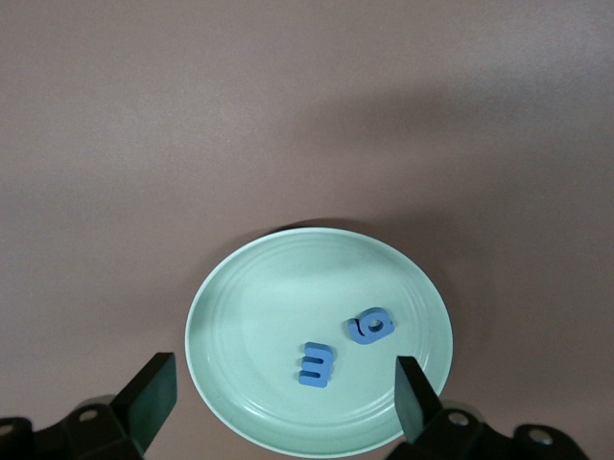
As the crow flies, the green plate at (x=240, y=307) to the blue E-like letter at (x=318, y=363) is 77 millimeters.
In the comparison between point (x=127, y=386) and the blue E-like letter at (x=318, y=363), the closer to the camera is point (x=127, y=386).
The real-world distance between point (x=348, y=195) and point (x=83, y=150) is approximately 194 millimeters.
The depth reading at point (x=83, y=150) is 267 millimeters.
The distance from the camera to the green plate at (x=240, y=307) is 294 millimeters.
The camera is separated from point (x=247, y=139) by 261 millimeters.
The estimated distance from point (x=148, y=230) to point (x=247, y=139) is 104 millimeters.
